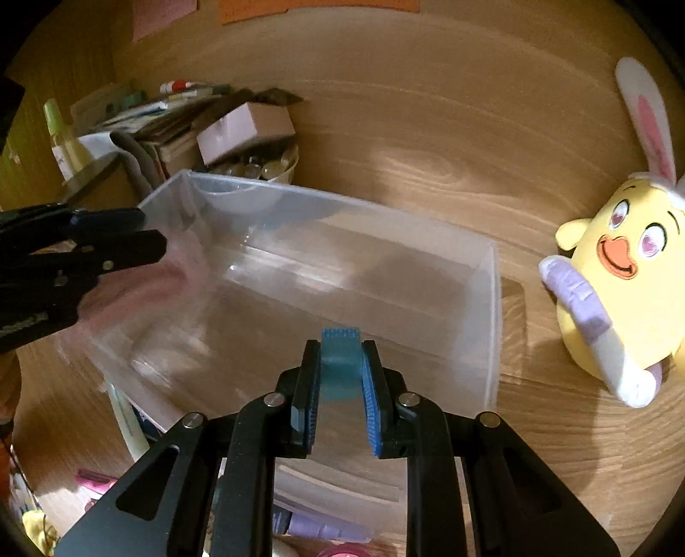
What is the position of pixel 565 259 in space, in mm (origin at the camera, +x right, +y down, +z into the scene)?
(195, -22, 164)

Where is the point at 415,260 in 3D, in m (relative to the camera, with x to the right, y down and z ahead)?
(0.052, -0.017, 0.174)

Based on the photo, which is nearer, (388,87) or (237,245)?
(388,87)

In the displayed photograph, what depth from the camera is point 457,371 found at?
140 mm

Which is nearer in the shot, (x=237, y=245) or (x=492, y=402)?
(x=492, y=402)

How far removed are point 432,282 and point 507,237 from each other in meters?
0.142

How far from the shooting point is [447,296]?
187 mm

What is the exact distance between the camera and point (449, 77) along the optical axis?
15.5 centimetres

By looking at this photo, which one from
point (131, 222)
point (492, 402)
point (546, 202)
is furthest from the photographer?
point (546, 202)

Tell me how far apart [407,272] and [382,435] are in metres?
0.137

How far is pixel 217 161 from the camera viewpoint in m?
0.219

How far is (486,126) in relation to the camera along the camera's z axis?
0.174 m

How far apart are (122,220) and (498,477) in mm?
207

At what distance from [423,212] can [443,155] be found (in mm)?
70

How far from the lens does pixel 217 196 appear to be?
203 mm

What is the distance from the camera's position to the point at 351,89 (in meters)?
0.195

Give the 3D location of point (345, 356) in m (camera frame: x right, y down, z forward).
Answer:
(0.003, 0.029, 0.106)

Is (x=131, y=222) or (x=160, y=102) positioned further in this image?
(x=160, y=102)

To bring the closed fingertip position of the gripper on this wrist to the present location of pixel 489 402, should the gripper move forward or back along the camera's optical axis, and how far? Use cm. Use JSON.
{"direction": "back", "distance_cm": 4.4}

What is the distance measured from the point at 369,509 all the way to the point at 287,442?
10.3cm

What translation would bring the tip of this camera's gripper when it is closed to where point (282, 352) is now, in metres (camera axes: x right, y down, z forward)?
(-0.039, 0.010, 0.046)

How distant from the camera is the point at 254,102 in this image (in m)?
0.186

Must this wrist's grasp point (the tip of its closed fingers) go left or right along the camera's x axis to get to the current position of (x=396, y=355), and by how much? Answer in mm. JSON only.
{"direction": "right", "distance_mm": 39}

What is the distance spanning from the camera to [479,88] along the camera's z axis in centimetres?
15.0

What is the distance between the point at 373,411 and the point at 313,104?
0.263 metres

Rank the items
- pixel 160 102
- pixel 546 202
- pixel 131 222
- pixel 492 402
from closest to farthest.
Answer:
pixel 492 402
pixel 131 222
pixel 160 102
pixel 546 202

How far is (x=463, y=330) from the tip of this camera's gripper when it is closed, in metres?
0.083
